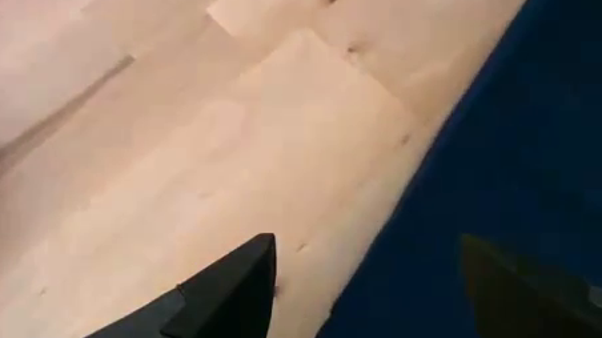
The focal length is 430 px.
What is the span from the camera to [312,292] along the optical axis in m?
0.204

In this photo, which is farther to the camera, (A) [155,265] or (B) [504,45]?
(B) [504,45]

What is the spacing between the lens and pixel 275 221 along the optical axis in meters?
0.213

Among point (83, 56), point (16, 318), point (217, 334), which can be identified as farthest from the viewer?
point (83, 56)

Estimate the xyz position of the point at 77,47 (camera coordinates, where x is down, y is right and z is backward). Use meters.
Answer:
(-0.064, -0.116, -0.234)

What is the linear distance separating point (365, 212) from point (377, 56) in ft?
0.293

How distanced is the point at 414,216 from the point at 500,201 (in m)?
0.048

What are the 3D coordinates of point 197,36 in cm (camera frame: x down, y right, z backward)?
(-7.2, -5.5, -23.9)

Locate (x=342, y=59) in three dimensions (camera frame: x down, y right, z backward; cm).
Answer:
(-6.1, 2.4, -24.0)

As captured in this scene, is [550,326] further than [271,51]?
No

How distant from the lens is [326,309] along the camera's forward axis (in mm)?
202

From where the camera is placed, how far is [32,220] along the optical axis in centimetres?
20.8

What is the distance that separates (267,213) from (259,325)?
0.410 feet

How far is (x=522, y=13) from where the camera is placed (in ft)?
0.833

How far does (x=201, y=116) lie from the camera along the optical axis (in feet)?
0.742

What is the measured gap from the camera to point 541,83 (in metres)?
0.241

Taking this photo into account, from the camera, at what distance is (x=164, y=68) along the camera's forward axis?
23.3cm

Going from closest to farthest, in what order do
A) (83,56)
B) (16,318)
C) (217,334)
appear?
(217,334) → (16,318) → (83,56)

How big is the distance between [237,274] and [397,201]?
15.3 centimetres

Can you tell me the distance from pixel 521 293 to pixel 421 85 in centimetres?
17.9

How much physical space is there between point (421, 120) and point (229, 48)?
0.111 meters

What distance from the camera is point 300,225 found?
213 mm
